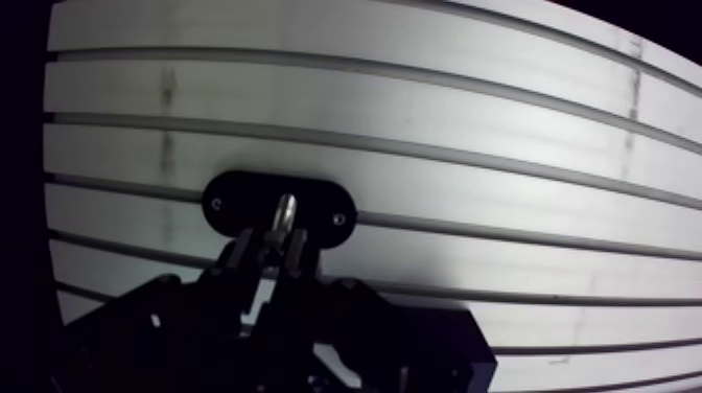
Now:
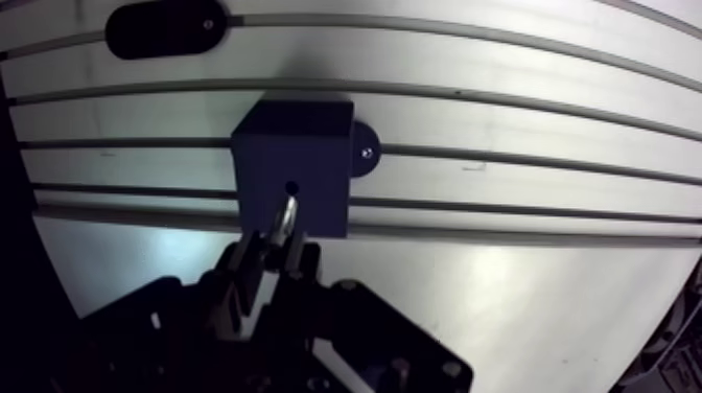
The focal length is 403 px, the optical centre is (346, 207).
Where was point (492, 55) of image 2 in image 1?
[593, 264]
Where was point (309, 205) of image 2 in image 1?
out of view
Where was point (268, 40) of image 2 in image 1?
[399, 244]
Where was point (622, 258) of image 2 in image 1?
out of view
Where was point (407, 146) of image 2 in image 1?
[506, 347]
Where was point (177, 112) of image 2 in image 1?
hidden
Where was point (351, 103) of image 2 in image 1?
[471, 314]
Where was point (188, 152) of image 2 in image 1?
hidden
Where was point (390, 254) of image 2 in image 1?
out of view
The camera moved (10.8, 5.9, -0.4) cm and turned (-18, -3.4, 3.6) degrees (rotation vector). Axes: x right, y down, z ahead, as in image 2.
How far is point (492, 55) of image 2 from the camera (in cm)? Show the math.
Match in image 1: (593, 264)
Lens distortion: too large to triangulate
Depth by eye ≈ 26.9 cm
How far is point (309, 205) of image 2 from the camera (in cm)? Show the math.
Match in image 1: out of view, so can't triangulate
Depth by eye ≈ 26.2 cm
